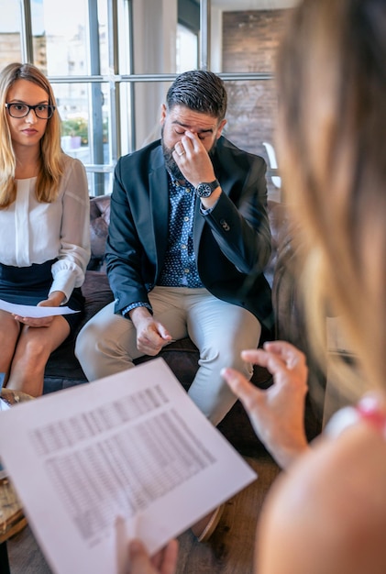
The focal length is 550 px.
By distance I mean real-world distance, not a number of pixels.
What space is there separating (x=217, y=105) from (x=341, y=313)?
1.52 m

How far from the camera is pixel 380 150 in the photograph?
0.48m

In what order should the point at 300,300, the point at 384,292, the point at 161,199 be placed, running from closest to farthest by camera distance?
the point at 384,292, the point at 300,300, the point at 161,199

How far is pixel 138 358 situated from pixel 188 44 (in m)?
4.66

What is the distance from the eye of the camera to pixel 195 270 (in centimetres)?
209

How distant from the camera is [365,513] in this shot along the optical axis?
0.43 meters

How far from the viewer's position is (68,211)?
221 centimetres

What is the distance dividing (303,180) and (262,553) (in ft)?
1.19

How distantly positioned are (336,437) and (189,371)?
1.55 metres

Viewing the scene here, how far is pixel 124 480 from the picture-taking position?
788 millimetres

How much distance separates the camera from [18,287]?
7.09 feet

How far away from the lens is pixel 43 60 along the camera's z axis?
4484 mm

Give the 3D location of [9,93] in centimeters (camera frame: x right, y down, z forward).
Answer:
(-70, -74, 209)

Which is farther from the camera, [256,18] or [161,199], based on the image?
[256,18]

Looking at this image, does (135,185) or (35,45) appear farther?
(35,45)

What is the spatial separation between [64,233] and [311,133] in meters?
1.80

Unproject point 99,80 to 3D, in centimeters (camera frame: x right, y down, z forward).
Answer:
(-59, -131, 345)

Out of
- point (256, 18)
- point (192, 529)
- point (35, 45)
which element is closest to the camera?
point (192, 529)

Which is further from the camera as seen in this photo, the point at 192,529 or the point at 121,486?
the point at 192,529

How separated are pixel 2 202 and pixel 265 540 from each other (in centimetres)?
192

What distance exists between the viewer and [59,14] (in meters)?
4.66

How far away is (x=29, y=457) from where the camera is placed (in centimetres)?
79

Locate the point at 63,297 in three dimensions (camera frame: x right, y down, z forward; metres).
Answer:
(-0.49, 0.04, 2.08)
